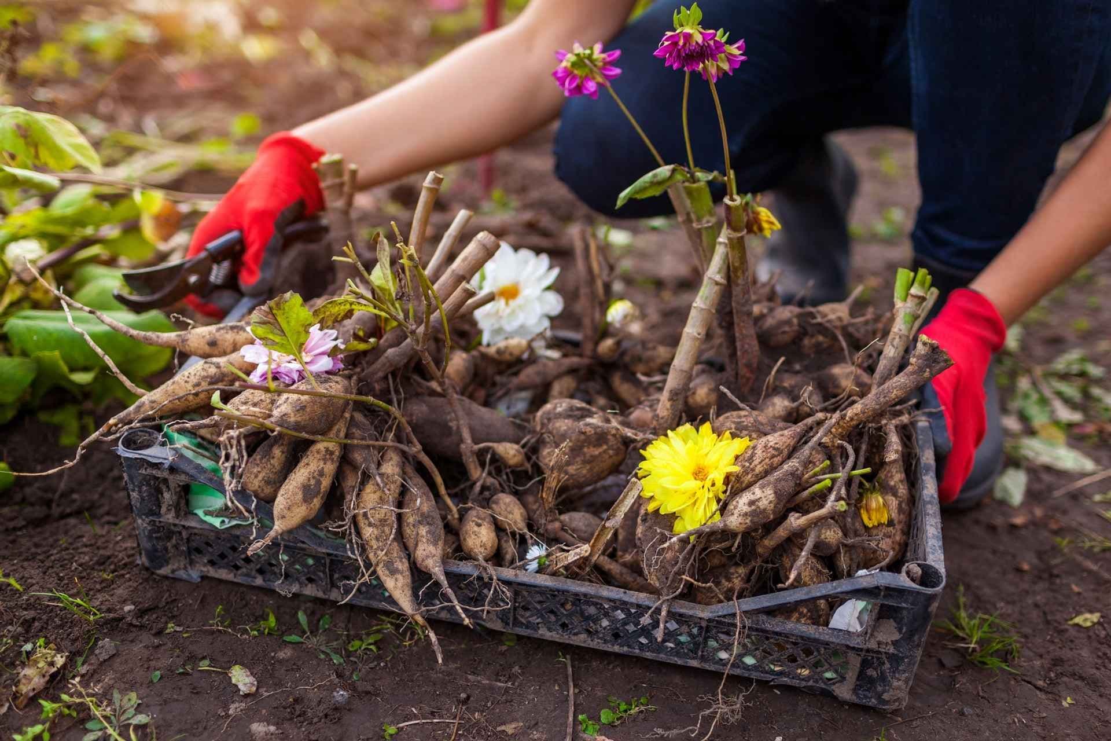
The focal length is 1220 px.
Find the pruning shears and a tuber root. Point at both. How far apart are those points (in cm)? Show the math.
Pruning shears: pixel (203, 270), depth ≈ 94.3 cm
Tuber root: pixel (426, 532), depth ≈ 81.4 cm
Offset across the image ≈ 26.3 cm
Depth offset = 94.3 − 81.4 = 12.9 cm
Total distance = √(offset across the image² + depth offset²) = √(26.3² + 12.9²) = 29.3 cm
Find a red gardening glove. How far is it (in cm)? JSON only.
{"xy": [964, 379], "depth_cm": 91.1}
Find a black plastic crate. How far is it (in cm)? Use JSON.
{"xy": [572, 600], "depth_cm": 81.6}
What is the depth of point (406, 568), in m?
0.805
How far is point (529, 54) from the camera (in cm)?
108.0
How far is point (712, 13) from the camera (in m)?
1.093
